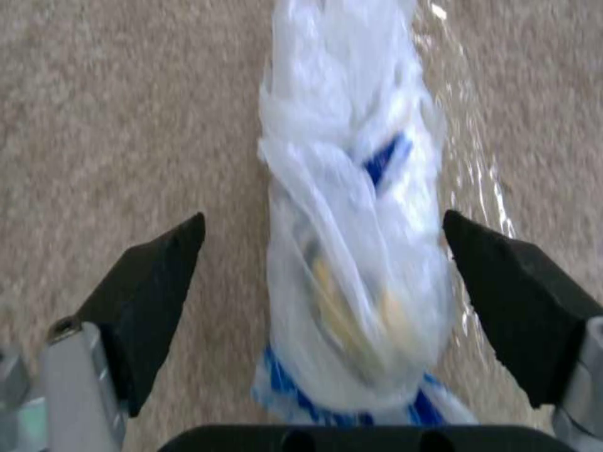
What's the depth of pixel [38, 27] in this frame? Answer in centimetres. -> ~12.0 cm
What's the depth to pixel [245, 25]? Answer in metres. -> ~0.128 m
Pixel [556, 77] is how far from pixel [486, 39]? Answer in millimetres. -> ~36 mm
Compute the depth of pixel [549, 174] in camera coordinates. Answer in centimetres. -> ~13.7 cm
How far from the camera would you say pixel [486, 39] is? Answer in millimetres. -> ~142 mm
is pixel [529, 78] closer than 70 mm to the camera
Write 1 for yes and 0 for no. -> 0
